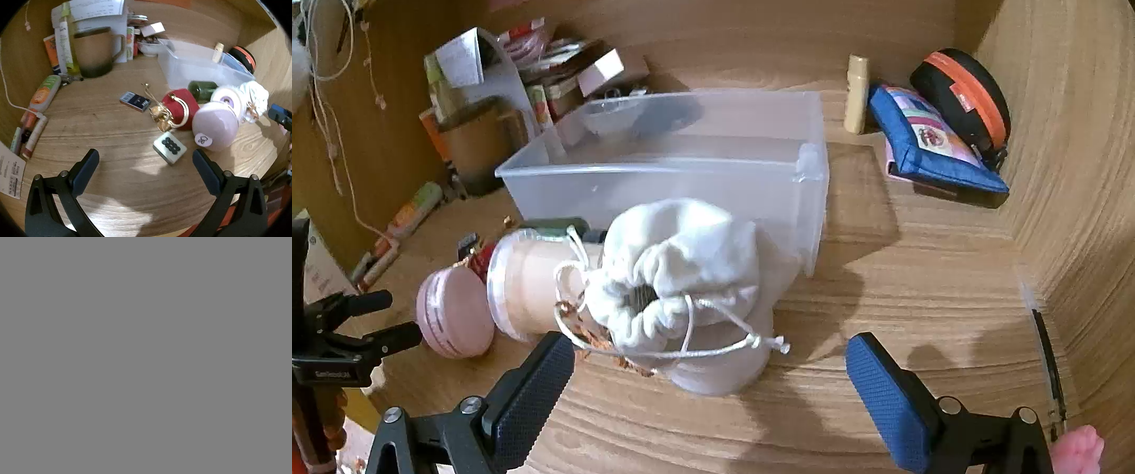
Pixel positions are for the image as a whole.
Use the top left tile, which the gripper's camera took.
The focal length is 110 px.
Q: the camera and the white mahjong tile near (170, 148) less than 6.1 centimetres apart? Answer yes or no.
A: No.
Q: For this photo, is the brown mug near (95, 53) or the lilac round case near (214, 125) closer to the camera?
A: lilac round case
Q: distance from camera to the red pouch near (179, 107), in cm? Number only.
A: 14.7
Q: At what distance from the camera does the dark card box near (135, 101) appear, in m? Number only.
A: 0.179
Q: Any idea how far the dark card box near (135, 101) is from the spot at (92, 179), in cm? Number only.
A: 13.0
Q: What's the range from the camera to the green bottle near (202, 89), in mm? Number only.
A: 169
